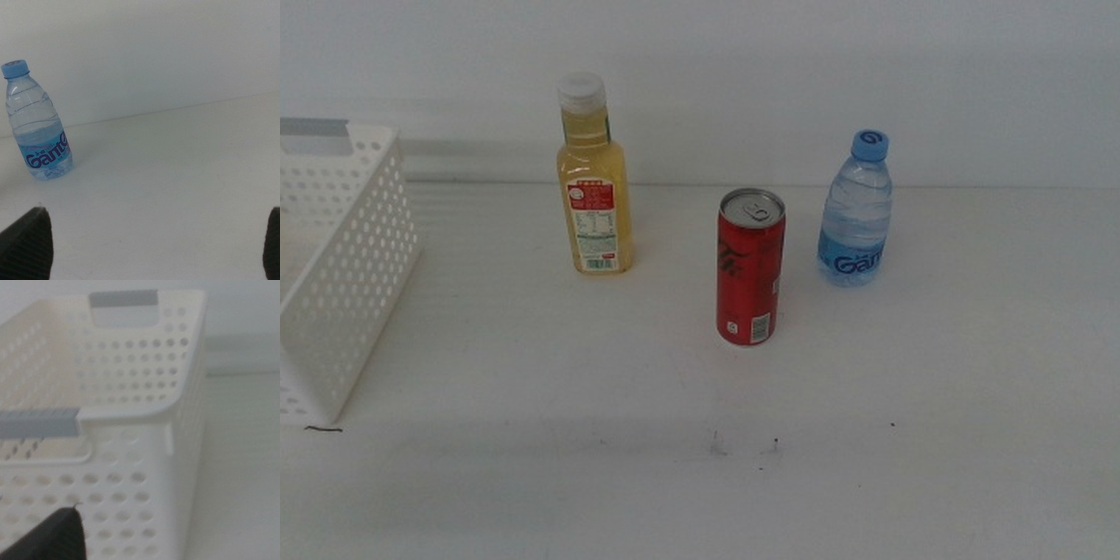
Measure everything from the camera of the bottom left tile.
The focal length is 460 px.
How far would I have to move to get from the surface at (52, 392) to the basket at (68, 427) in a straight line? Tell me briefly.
That's roughly 25.8 cm.
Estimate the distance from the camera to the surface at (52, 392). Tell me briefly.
Its depth is about 51.0 cm.
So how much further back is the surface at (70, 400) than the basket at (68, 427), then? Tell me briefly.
The surface at (70, 400) is farther by 28.5 cm.
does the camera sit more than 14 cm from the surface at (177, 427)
yes
